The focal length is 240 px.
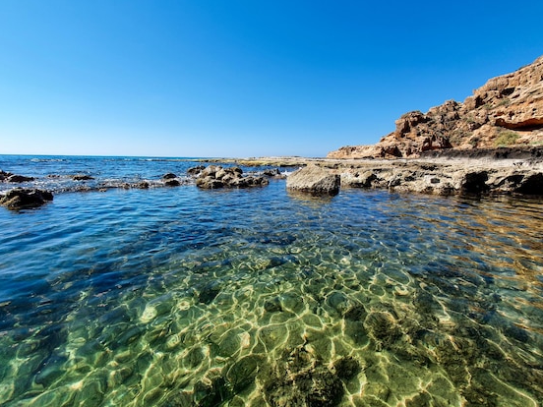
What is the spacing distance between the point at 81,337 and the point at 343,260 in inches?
244

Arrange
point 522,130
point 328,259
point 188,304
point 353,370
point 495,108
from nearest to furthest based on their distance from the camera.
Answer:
point 353,370 < point 188,304 < point 328,259 < point 522,130 < point 495,108

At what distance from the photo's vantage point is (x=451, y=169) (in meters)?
23.5

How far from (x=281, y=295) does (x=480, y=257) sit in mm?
6005

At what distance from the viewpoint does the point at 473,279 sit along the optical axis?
18.4 ft

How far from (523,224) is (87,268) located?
15538 millimetres

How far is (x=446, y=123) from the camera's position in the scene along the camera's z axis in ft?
186

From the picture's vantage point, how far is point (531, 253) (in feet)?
22.7

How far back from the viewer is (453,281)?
5549 mm

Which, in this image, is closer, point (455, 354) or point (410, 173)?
point (455, 354)

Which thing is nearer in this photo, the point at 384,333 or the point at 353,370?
the point at 353,370

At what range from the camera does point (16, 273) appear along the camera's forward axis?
19.8 ft

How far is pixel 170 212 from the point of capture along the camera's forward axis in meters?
12.8

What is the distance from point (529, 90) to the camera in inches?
1408

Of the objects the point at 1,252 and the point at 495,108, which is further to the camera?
the point at 495,108

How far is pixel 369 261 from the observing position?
6769 mm

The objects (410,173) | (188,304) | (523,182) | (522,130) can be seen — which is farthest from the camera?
(522,130)

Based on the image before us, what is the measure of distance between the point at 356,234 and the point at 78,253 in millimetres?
9379

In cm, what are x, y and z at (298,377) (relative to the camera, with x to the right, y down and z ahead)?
(39, 252, 331)

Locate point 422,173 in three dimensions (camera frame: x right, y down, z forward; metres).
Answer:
(13.19, -2.53, 20.80)

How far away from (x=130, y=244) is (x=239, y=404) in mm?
6830

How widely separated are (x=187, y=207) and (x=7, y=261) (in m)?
7.99

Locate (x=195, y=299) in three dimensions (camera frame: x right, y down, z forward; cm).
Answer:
(-169, 215, 518)
